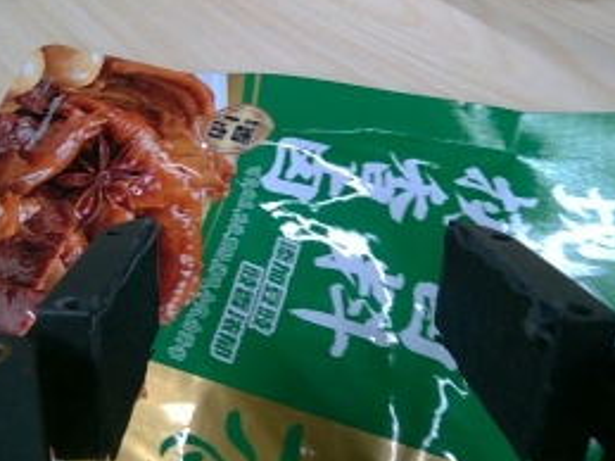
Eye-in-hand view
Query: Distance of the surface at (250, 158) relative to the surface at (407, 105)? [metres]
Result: 0.05 m.
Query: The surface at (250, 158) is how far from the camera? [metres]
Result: 0.16 m.
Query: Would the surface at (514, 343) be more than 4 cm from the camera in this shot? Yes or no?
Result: Yes.
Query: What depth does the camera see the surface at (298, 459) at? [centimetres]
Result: 12 cm.
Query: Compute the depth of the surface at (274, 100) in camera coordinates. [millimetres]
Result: 171 mm.
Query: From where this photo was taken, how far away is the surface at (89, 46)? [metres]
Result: 0.20 m.
